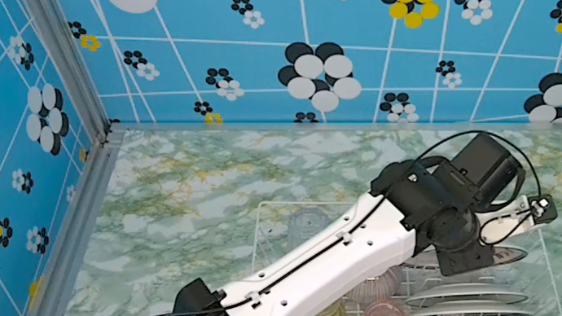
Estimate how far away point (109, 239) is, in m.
1.062
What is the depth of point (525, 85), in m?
1.203
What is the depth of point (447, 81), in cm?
119.4
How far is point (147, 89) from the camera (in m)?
1.204
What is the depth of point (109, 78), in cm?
117.5
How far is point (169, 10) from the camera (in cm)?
106.5
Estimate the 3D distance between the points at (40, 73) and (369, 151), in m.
0.612
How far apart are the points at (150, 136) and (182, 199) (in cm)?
18.5
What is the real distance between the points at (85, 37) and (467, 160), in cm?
81.2
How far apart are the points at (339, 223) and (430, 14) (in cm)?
65.0
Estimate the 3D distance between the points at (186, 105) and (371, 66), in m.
0.387
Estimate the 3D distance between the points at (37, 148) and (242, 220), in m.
0.378
